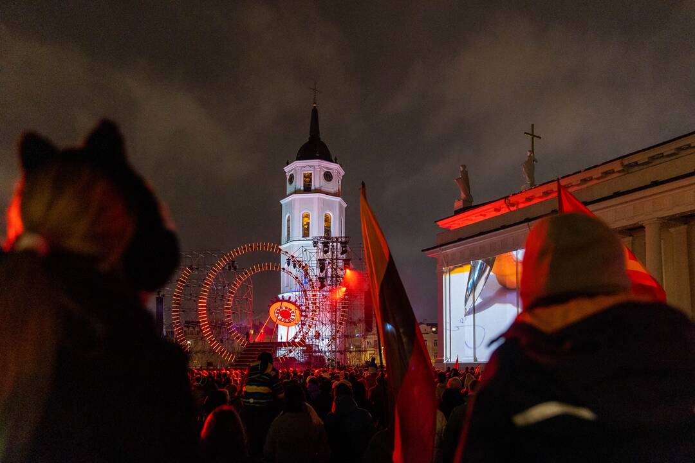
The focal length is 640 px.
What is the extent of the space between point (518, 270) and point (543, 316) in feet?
89.4

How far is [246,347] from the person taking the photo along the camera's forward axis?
39219 mm

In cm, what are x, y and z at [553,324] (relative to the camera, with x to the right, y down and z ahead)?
(63, 28, 195)

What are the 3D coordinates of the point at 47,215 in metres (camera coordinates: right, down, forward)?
(-0.74, -0.04, 1.58)

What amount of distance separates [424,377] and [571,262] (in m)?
3.08

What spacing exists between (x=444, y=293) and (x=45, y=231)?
3429cm

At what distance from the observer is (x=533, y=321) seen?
78.4 inches

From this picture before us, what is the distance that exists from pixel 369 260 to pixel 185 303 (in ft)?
157

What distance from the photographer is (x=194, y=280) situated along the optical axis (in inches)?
1805

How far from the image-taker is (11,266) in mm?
1528

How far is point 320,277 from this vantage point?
4838 centimetres

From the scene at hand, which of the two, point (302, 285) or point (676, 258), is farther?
point (302, 285)

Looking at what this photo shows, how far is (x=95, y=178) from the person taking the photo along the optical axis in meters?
1.61

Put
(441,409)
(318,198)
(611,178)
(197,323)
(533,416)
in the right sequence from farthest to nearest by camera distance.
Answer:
(318,198)
(197,323)
(611,178)
(441,409)
(533,416)

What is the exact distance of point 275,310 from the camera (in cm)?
3906

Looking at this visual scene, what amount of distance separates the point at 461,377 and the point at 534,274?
45.6 ft

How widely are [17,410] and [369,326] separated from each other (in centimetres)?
6564

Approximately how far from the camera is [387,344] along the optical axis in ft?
16.9

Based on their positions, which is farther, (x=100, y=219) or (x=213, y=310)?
(x=213, y=310)

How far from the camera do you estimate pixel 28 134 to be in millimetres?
1690

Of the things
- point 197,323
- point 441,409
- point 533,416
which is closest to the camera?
point 533,416

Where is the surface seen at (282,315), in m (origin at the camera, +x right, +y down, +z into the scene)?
(-3.88, 5.04, 38.56)

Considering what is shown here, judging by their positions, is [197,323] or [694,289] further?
[197,323]
